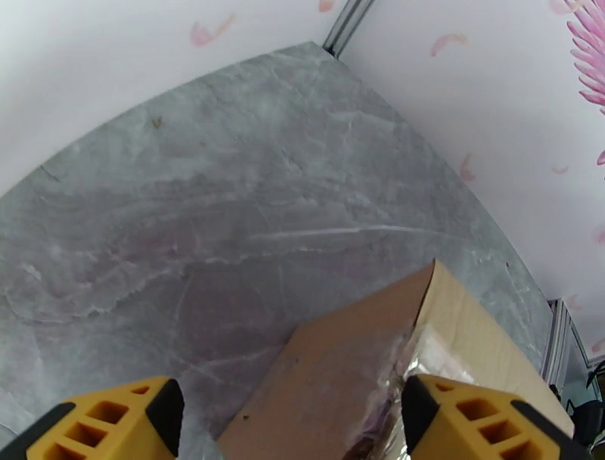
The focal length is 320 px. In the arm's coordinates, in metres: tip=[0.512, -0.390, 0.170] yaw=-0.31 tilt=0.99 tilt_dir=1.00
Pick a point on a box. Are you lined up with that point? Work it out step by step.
Box: pixel (324, 395)
Going straight down, the gripper lands at: (222, 385)
Offset right in the image ≈ 0.029 m
Offset up in the image ≈ -0.002 m
Image right, in the arm's axes = (cos(yaw), sin(yaw)) = (cos(-0.31), sin(-0.31)) = (0.952, -0.305)
Image up, in the arm's axes = (-sin(yaw), cos(yaw)) = (0.305, 0.952)
Move = offset right · image right + offset up · image up = 0.029 · (0.952, -0.305) + (-0.002) · (0.305, 0.952) = (0.027, -0.011) m
Goal = tip + move = (0.512, -0.390) + (0.027, -0.011) = (0.539, -0.401) m
Distance to move = √(0.027² + (-0.011)²) = 0.029 m
Lined up (within 0.02 m)? 0.029 ≥ 0.02, so no
